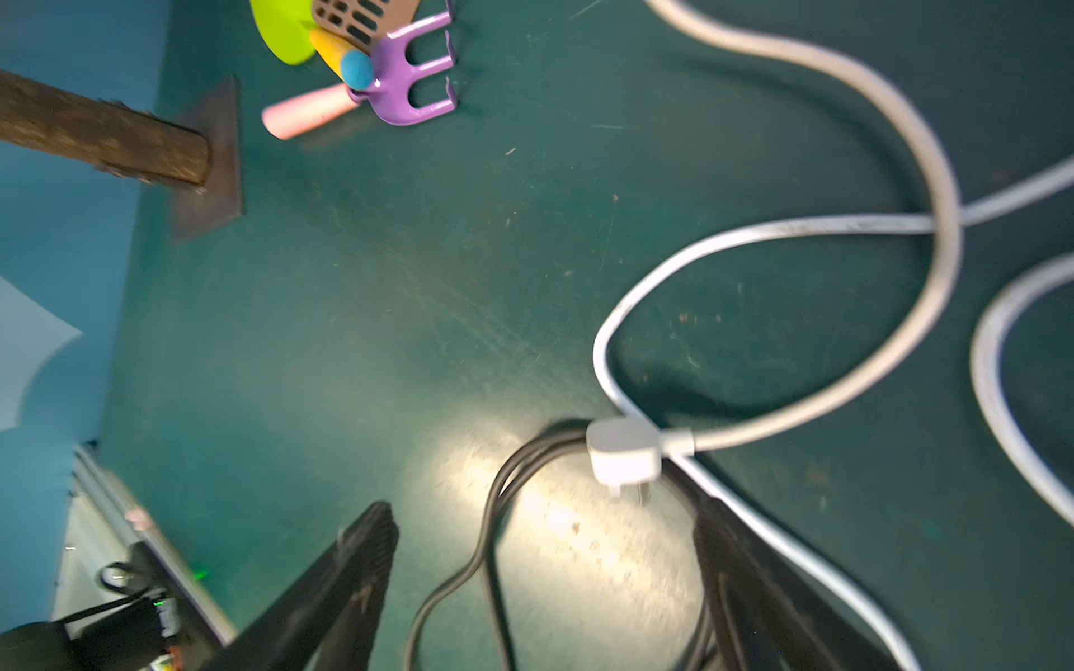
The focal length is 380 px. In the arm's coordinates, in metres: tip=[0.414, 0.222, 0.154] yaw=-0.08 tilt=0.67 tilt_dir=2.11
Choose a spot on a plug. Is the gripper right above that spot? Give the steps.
Plug: pixel (624, 457)
Going straight down, the gripper lands at: (625, 437)
Offset right in the image: about 0.002 m
Offset up in the image: about -0.007 m
Image right, in the arm's axes = (cos(yaw), sin(yaw)) = (cos(-0.08), sin(-0.08)) = (0.997, -0.080)
Image up, in the arm's axes = (-sin(yaw), cos(yaw)) = (0.080, 0.997)
Move = offset right * image right + offset up * image up = 0.002 * (0.997, -0.080) + (-0.007) * (0.080, 0.997) = (0.001, -0.007) m
New position = tip + move = (0.414, 0.222) + (0.001, -0.007) = (0.415, 0.215) m
Distance to move = sqrt(0.001^2 + (-0.007)^2) = 0.007 m
Lined up (within 0.02 m)? 0.007 < 0.02, so yes
